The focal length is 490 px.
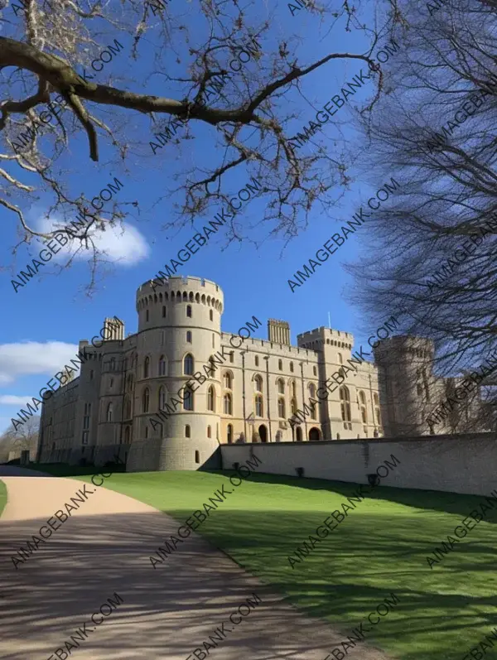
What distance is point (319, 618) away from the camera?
550 cm

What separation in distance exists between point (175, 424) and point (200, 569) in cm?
3188

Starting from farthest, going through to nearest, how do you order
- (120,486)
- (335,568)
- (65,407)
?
(65,407) > (120,486) > (335,568)

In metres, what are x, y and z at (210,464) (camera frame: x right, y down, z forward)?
(-3.00, 10.73, 39.25)

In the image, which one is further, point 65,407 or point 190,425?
point 65,407

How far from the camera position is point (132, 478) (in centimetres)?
3148

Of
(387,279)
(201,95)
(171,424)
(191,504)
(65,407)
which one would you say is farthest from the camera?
(65,407)

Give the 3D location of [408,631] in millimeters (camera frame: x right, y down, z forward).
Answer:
(1704, 3205, 5250)

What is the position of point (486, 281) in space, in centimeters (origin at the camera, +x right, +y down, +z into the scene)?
(419, -85, 869)

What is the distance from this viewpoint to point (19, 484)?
75.8 feet

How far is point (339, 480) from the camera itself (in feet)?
97.3

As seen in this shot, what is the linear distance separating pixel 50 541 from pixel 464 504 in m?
17.4

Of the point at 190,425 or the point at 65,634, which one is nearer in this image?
the point at 65,634

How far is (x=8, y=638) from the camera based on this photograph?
4703mm

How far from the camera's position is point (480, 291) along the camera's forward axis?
856 cm

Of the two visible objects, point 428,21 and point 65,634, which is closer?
point 65,634

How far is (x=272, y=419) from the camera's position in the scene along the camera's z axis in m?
50.1

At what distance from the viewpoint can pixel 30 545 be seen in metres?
8.88

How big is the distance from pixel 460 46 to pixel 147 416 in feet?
117

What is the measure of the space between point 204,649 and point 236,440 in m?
42.3

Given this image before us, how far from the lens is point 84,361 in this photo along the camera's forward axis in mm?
55500

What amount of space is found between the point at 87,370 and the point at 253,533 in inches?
1876

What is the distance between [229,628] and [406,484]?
2272 centimetres
